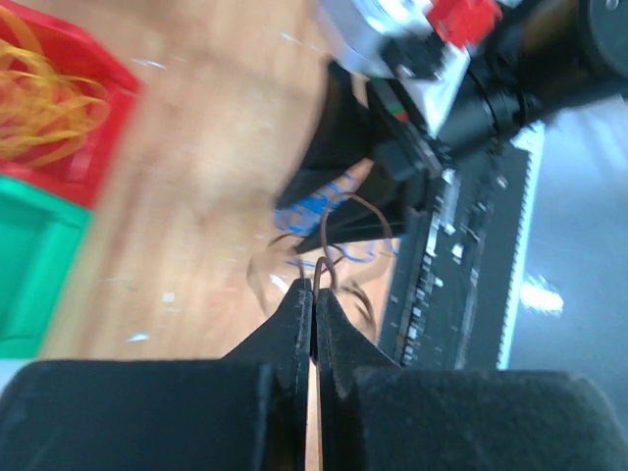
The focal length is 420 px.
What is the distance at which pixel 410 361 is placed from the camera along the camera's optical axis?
0.452 meters

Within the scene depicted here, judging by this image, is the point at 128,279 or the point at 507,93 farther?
the point at 128,279

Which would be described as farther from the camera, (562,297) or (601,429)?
(562,297)

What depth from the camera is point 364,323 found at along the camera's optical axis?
0.439m

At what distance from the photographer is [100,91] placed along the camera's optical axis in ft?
1.148

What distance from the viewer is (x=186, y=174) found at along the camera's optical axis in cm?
40.0

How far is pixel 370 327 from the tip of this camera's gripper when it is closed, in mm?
306

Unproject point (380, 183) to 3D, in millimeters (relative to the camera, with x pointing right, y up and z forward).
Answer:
(36, 28, 230)

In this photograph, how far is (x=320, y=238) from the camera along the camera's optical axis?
28.2 cm

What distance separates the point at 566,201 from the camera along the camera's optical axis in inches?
21.23

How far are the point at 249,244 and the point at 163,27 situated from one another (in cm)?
22.5

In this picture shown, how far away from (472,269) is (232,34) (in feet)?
1.190

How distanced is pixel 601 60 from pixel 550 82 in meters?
0.035

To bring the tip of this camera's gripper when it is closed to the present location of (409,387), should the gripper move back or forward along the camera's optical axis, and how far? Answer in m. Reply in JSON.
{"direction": "back", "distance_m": 0.116}

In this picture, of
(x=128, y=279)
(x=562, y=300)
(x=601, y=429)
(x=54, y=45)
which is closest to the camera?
(x=601, y=429)

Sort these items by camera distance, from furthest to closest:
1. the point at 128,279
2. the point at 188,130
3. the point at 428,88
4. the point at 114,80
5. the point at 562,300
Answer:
the point at 562,300
the point at 188,130
the point at 128,279
the point at 114,80
the point at 428,88

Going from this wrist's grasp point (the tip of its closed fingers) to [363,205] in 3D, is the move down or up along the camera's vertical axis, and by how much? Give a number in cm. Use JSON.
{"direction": "up", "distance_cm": 3.8}

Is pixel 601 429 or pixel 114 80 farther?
pixel 114 80

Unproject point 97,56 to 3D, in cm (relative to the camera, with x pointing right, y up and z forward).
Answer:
(-16.7, 13.8, 32.5)

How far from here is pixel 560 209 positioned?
0.535m

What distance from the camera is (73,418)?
0.031m

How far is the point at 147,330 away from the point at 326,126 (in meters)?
0.246

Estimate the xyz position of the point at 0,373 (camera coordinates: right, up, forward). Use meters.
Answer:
(-0.224, -0.099, 0.299)

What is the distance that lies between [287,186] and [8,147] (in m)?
0.230

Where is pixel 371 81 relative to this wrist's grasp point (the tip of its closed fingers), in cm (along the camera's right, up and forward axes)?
(3.0, 9.9, 6.8)

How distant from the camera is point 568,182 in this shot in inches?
21.41

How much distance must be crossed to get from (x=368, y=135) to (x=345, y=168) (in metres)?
0.035
